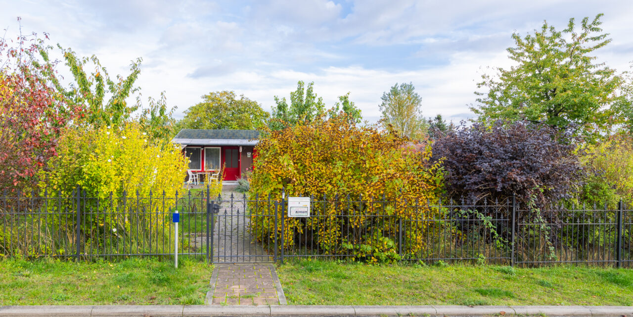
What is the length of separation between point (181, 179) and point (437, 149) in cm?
516

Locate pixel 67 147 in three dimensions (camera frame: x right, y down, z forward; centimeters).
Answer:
(-419, -19, 629)

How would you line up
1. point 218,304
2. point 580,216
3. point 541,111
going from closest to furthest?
point 218,304 < point 580,216 < point 541,111

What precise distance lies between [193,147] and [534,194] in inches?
785

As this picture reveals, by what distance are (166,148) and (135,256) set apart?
7.85 feet

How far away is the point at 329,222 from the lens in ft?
20.9

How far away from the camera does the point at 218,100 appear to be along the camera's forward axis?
39.1 meters

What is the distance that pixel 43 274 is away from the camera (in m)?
5.21

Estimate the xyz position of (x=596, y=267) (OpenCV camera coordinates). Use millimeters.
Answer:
(4902, 1899, 6520)

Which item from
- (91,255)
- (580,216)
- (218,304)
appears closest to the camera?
(218,304)

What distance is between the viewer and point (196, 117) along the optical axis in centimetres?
3859

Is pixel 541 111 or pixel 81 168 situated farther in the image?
pixel 541 111

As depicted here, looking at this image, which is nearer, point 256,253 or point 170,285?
point 170,285

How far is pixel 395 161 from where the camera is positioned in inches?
251

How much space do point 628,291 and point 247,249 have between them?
5.94 meters

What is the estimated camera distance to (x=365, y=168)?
6270 mm

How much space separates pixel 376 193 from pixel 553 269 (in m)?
3.24

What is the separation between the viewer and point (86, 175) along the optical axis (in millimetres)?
5871

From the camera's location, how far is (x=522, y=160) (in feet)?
21.0

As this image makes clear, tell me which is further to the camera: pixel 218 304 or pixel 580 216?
pixel 580 216

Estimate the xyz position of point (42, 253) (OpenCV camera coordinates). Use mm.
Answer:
(-4316, 1501, 5875)

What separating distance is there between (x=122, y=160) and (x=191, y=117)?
3435 centimetres

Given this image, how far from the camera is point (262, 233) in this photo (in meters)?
6.31
